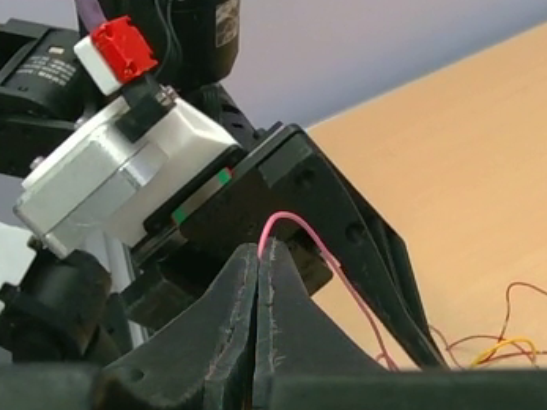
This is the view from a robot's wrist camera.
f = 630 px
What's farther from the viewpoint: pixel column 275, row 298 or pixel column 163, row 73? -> pixel column 163, row 73
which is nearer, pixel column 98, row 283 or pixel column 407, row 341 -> pixel column 407, row 341
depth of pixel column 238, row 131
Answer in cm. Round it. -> 29 cm
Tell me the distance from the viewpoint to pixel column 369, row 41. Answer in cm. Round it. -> 76 cm
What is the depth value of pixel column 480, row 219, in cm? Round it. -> 57 cm
